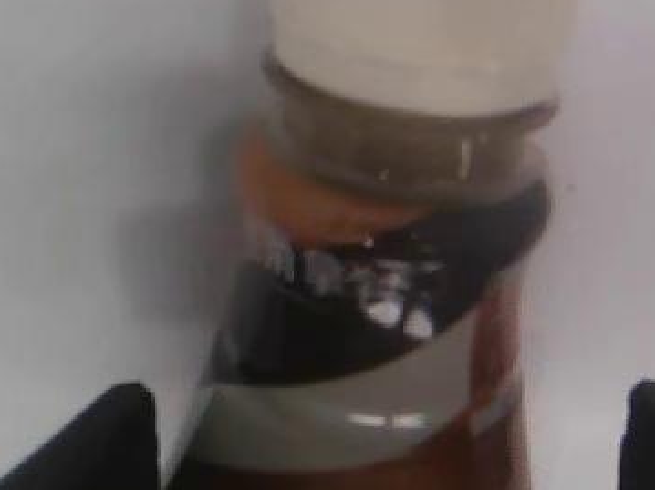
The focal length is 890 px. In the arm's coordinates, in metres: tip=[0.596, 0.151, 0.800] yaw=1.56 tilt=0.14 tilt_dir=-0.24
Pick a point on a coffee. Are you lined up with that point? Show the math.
Coffee: pixel (374, 350)
Going straight down, the gripper lands at: (393, 447)
Gap right in the picture ~ -0.002 m
Gap up in the picture ~ 0.025 m
Picture right, in the arm's axes = (cos(yaw), sin(yaw)) = (cos(1.56), sin(1.56)) = (0.011, 1.000)
Picture up, in the arm's axes = (-sin(yaw), cos(yaw)) = (-1.000, 0.011)
Move = gap right * picture right + gap up * picture up = -0.002 * (0.011, 1.000) + 0.025 * (-1.000, 0.011) = (-0.025, -0.002) m
New position = tip + move = (0.596, 0.151) + (-0.025, -0.002) = (0.571, 0.149) m
Length of the move = sqrt((-0.025)**2 + (-0.002)**2) = 0.025 m
Lined up (within 0.02 m)? 0.025 >= 0.02, so no
